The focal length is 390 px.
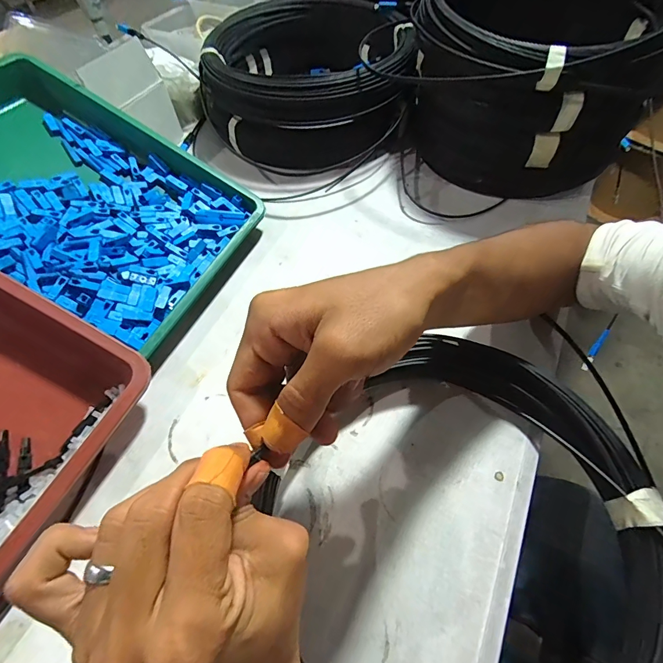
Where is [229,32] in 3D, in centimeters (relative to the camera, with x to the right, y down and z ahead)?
(-15.6, -45.9, 59.9)

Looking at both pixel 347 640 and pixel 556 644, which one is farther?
pixel 556 644

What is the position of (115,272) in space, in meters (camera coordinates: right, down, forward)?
(-0.212, -0.058, 0.390)

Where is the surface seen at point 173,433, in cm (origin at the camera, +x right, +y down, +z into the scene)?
(-13.5, 8.8, 34.1)

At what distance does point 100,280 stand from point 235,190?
0.174m

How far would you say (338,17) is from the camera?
58.6cm

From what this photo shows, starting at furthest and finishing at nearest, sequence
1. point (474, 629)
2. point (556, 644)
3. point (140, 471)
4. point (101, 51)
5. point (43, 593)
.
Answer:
point (101, 51), point (556, 644), point (140, 471), point (474, 629), point (43, 593)

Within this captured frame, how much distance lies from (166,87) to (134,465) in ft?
1.613

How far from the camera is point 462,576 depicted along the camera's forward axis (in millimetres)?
264

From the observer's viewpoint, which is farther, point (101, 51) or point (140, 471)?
point (101, 51)

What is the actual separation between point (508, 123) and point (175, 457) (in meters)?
0.460

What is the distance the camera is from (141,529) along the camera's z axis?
0.466 feet

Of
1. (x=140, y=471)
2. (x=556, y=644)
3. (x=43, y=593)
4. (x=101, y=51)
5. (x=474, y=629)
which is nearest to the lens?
(x=43, y=593)

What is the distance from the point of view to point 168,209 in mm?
443

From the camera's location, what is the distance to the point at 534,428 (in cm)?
30.8

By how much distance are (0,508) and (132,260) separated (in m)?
0.230

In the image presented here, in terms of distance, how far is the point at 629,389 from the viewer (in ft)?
3.503

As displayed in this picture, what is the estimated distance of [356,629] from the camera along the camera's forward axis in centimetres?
25.7

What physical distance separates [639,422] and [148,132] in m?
1.304

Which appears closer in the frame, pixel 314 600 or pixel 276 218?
pixel 314 600

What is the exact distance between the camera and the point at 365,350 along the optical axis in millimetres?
168

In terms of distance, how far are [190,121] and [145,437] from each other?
48.6 centimetres

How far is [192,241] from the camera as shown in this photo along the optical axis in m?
0.420
